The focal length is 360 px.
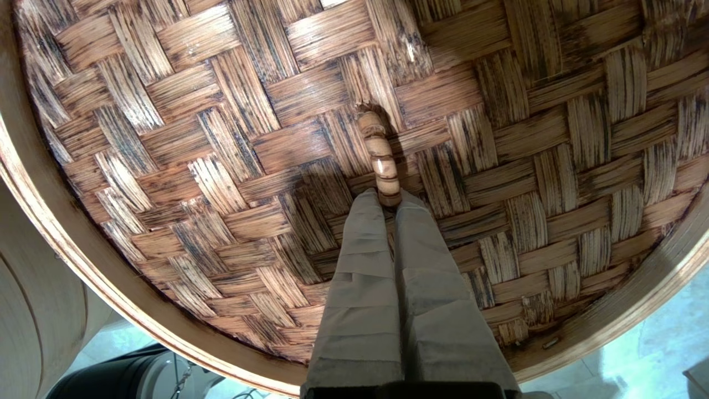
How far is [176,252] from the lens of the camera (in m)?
0.15

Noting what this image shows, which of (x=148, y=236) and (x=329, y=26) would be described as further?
(x=148, y=236)

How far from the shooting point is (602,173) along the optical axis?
127 millimetres

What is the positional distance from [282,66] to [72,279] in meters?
0.18

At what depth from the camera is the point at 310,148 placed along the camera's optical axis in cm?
12.4

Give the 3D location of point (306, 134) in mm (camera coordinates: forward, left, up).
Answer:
(121, 16, 23)

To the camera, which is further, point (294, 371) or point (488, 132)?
point (294, 371)

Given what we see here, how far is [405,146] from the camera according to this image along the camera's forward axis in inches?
4.76

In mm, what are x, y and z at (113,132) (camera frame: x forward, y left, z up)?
(130, 87, 25)

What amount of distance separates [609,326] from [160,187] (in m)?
0.19

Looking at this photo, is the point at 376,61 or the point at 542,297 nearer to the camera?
the point at 376,61

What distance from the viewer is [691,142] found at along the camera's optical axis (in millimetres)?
126

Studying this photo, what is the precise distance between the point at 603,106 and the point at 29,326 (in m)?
0.26

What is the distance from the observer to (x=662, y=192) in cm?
13.4

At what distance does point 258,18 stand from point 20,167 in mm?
107

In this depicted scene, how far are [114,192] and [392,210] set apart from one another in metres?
0.11

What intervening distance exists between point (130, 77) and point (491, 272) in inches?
5.98

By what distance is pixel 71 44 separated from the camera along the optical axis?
0.12 meters

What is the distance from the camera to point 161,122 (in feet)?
0.41

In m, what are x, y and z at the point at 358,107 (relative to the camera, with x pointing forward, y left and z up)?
(0.115, -0.001, 0.030)

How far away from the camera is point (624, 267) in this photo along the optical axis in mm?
153
